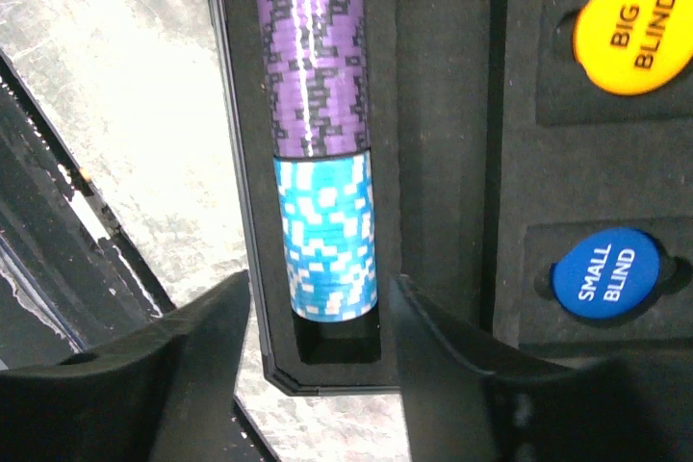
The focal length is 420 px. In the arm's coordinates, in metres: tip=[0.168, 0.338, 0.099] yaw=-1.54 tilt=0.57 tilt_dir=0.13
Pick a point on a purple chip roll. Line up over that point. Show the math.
Purple chip roll: at (314, 55)
Where the gripper would land: (324, 262)
Offset right in the image ≈ -0.002 m
Offset up in the image ≈ 0.077 m
Image right, in the arm's axes = (cos(yaw), sin(yaw)) = (cos(-1.54), sin(-1.54)) = (0.031, -1.000)
Image up, in the arm's axes = (-sin(yaw), cos(yaw)) = (1.000, 0.031)
Move = offset right * image right + offset up * image up = -0.002 * (0.031, -1.000) + 0.077 * (1.000, 0.031) = (0.077, 0.004) m
Target = tip + move = (0.168, 0.338) + (0.077, 0.004) = (0.245, 0.342) m
Length of the move = sqrt(0.077^2 + 0.004^2) = 0.077 m
Lined up before moving (within 0.02 m)? 0.077 >= 0.02, so no
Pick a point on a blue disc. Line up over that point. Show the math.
Blue disc: at (606, 273)
Where the gripper would land: (324, 262)
Offset right in the image ≈ 0.132 m
Offset up in the image ≈ -0.017 m
Image right, in the arm's axes = (cos(yaw), sin(yaw)) = (cos(-1.54), sin(-1.54)) = (0.031, -1.000)
Image up, in the arm's axes = (-sin(yaw), cos(yaw)) = (1.000, 0.031)
Move = offset right * image right + offset up * image up = 0.132 * (0.031, -1.000) + (-0.017) * (1.000, 0.031) = (-0.013, -0.133) m
Target = tip + move = (0.168, 0.338) + (-0.013, -0.133) = (0.155, 0.205) m
Length of the move = sqrt((-0.013)^2 + (-0.133)^2) = 0.134 m
Lined up before moving (within 0.02 m)? 0.134 >= 0.02, so no
